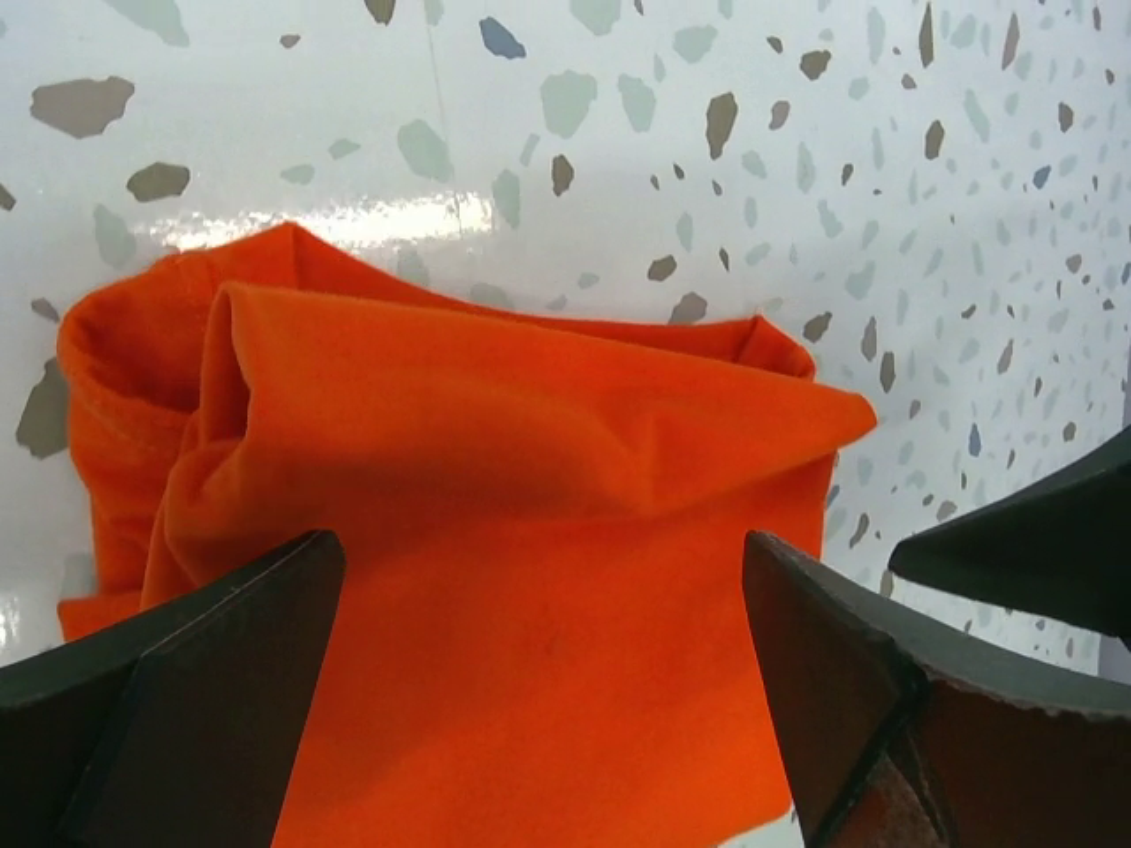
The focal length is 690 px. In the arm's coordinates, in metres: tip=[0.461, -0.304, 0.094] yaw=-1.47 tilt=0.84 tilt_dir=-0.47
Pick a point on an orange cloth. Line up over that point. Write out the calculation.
Orange cloth: at (539, 490)
Spot straight below the gripper: (482, 510)
Offset right in the picture: about 0.013 m
Offset up in the picture: about 0.005 m
Picture right, in the arm's axes = (cos(yaw), sin(yaw)) = (cos(-1.47), sin(-1.47)) = (0.101, -0.995)
Picture up, in the arm's axes = (-sin(yaw), cos(yaw)) = (0.995, 0.101)
Move = offset right * picture right + offset up * picture up = 0.013 * (0.101, -0.995) + 0.005 * (0.995, 0.101) = (0.006, -0.012) m
Goal = tip + move = (0.461, -0.304) + (0.006, -0.012) = (0.467, -0.316) m
Length of the move = sqrt(0.006^2 + (-0.012)^2) = 0.013 m
Lined up to begin with (within 0.02 m)? 0.013 < 0.02, so yes
